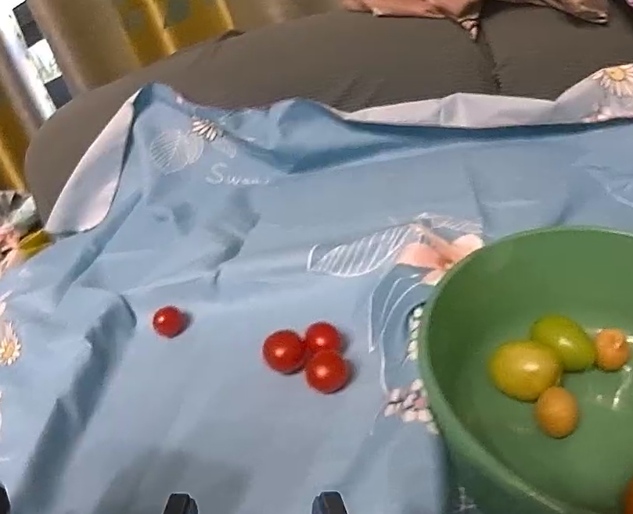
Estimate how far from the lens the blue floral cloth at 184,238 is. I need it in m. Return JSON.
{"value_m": 0.503}
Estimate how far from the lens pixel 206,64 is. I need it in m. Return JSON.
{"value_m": 0.683}
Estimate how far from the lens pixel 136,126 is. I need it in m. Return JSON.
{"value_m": 0.674}
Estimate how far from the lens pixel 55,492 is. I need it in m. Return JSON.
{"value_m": 0.281}
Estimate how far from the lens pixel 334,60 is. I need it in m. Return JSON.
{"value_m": 0.643}
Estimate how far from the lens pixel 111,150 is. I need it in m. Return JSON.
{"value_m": 0.689}
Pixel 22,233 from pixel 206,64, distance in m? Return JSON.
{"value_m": 0.466}
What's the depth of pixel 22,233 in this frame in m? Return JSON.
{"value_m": 0.793}
